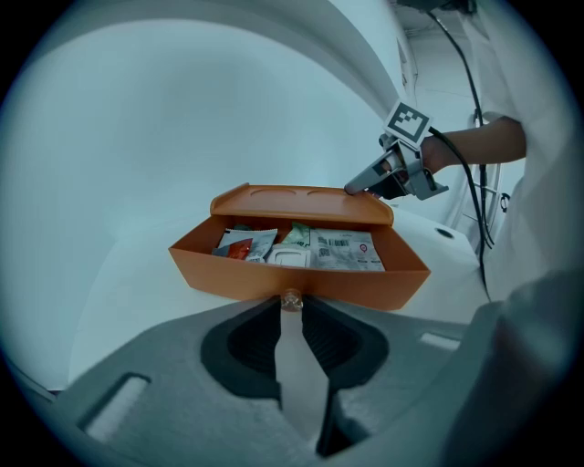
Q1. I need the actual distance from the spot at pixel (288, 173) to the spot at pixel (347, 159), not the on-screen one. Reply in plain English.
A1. The actual distance between the spot at pixel (288, 173) and the spot at pixel (347, 159) is close to 406mm.

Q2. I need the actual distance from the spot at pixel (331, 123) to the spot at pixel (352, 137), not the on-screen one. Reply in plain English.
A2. The actual distance between the spot at pixel (331, 123) and the spot at pixel (352, 137) is close to 208mm.

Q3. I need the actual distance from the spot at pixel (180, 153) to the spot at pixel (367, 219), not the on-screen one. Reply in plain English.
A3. The actual distance between the spot at pixel (180, 153) and the spot at pixel (367, 219) is close to 407mm.

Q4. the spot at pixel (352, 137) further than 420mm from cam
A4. yes

